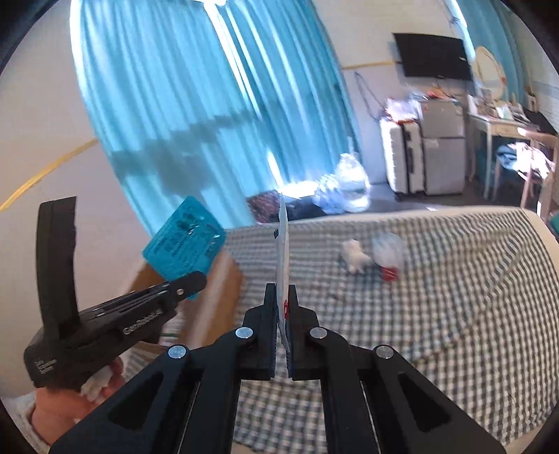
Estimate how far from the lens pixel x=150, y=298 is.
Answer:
Pixel x=150, y=298 is at a depth of 10.3 cm.
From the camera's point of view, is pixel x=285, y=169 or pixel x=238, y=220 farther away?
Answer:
Of the two, pixel x=238, y=220 and pixel x=285, y=169, the farther is pixel x=285, y=169.
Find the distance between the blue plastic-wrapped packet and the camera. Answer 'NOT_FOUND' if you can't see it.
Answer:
The depth of the blue plastic-wrapped packet is 18.7 cm.
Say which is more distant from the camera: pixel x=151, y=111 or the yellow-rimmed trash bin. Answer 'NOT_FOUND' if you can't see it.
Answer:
NOT_FOUND
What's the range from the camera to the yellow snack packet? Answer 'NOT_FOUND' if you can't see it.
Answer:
NOT_FOUND
